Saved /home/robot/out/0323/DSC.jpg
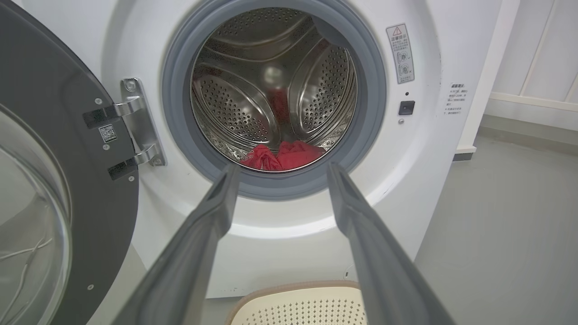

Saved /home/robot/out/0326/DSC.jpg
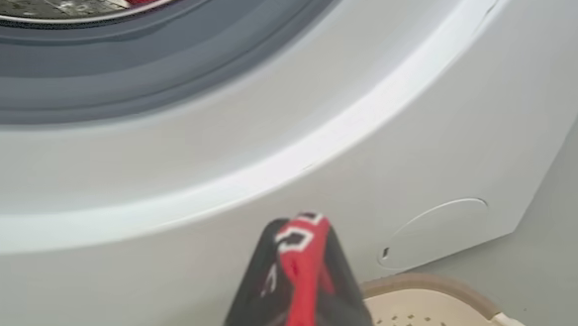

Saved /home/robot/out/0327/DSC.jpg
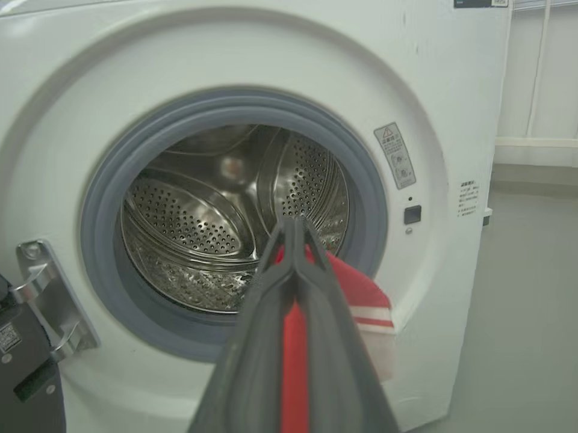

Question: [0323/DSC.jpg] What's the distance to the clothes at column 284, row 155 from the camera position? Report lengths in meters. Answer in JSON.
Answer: {"answer_m": 0.578}

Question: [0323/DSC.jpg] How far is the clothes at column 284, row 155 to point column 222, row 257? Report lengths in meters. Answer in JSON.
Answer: {"answer_m": 0.275}

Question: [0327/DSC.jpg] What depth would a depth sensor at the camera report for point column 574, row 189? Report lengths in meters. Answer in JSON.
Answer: {"answer_m": 1.257}

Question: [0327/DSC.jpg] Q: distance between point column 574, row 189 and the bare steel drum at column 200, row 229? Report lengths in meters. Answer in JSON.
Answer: {"answer_m": 1.621}

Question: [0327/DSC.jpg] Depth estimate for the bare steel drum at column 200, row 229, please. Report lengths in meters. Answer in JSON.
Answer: {"answer_m": 0.738}

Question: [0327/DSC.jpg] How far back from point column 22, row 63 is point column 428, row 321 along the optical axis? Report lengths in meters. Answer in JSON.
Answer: {"answer_m": 0.213}

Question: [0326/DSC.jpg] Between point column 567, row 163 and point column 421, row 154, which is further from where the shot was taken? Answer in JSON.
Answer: {"answer": "point column 567, row 163"}

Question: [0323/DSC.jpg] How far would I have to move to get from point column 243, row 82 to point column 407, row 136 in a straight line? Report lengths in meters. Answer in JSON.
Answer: {"answer_m": 0.508}

